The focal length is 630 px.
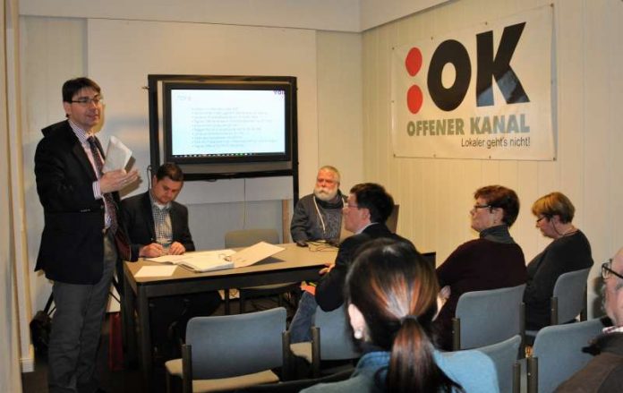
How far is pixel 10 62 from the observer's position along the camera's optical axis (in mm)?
4215

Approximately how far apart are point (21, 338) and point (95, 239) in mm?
1419

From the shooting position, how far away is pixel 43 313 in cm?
481

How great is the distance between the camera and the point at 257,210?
618 cm

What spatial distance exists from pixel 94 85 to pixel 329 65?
11.0 ft

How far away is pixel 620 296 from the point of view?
6.61 ft

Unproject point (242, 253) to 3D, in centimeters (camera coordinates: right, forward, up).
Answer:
(-44, 400, -36)

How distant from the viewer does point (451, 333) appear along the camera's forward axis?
3227 mm

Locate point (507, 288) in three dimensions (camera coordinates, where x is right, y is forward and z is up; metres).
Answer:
(0.95, 3.04, -0.44)

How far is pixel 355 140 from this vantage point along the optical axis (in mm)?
6570

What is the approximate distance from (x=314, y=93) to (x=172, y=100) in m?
1.56

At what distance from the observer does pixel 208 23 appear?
5840mm

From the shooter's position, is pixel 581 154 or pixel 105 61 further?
pixel 105 61

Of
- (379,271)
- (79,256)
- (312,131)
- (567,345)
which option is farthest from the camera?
(312,131)

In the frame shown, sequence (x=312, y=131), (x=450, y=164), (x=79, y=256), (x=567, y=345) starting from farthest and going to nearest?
1. (x=312, y=131)
2. (x=450, y=164)
3. (x=79, y=256)
4. (x=567, y=345)

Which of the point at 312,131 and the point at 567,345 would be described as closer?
the point at 567,345

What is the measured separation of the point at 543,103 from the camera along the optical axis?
4.28 metres

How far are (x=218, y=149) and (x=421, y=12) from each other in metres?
2.15

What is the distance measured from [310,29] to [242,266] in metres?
3.24

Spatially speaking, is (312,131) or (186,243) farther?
(312,131)

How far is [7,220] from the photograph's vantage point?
2814 millimetres

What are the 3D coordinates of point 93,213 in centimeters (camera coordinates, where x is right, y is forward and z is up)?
(-116, 334, -9)

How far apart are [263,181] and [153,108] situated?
1.35 meters
